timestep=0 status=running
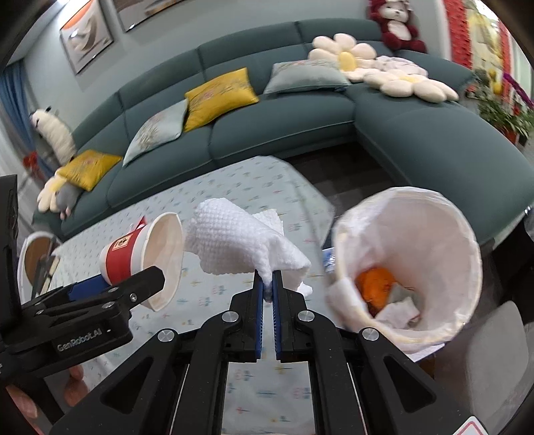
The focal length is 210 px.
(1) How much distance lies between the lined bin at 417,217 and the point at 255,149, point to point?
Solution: about 72.3 cm
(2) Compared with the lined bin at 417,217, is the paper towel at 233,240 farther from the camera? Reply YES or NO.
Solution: NO
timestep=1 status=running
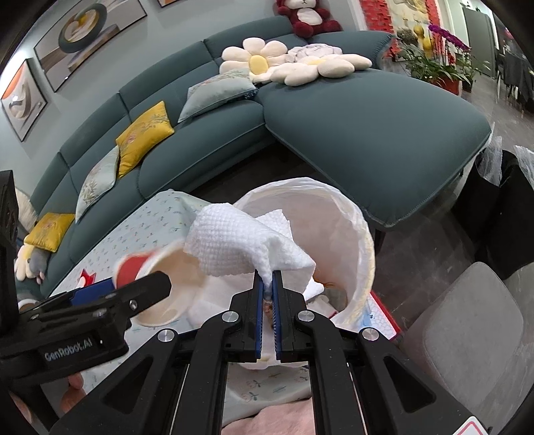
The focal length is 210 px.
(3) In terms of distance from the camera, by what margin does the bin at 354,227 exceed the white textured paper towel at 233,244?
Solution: about 12.0 cm
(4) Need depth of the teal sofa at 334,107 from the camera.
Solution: about 54.9 cm
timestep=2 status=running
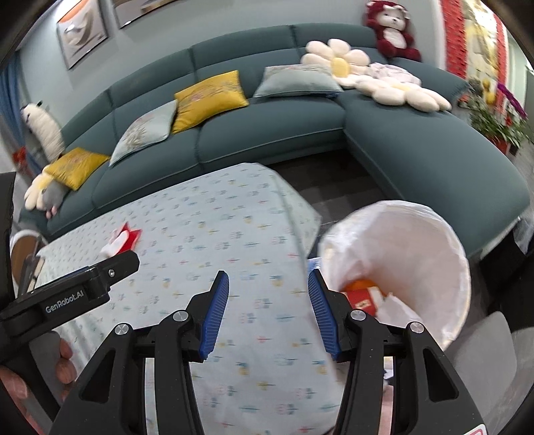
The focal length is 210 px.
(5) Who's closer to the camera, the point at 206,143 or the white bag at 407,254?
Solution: the white bag at 407,254
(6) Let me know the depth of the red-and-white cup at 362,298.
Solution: about 35.8 cm
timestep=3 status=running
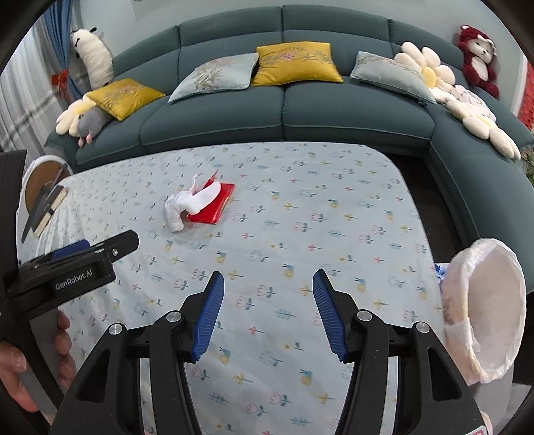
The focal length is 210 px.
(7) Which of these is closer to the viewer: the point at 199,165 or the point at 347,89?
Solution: the point at 199,165
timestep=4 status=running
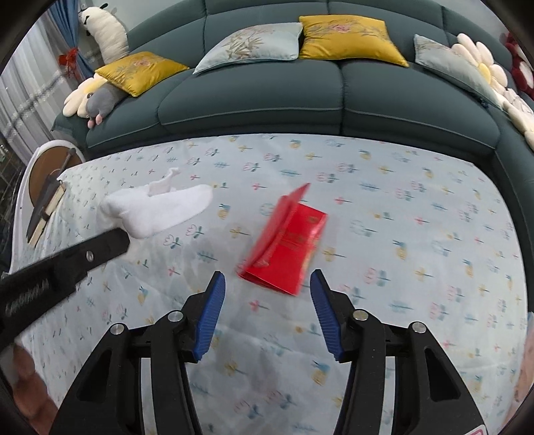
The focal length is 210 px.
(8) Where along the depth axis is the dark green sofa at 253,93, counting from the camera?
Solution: about 56.3 cm
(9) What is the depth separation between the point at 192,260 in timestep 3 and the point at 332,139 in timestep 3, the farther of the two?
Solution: about 47.3 cm
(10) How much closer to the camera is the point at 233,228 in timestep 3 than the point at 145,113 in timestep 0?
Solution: 83.2 cm
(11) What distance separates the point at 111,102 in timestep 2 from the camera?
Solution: about 102.7 cm
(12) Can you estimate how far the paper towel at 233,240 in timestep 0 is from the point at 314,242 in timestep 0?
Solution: about 22.3 cm
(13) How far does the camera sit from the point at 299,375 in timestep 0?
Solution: about 19.9 cm
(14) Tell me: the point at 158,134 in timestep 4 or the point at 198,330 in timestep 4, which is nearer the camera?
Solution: the point at 198,330 in timestep 4
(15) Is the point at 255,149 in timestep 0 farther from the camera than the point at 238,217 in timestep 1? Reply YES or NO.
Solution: YES
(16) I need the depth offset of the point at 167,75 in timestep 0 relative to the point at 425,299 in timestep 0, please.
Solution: about 73.4 cm
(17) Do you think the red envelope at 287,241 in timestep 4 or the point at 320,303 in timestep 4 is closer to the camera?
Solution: the point at 320,303 in timestep 4
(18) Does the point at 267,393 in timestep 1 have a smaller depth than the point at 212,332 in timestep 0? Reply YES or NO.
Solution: NO
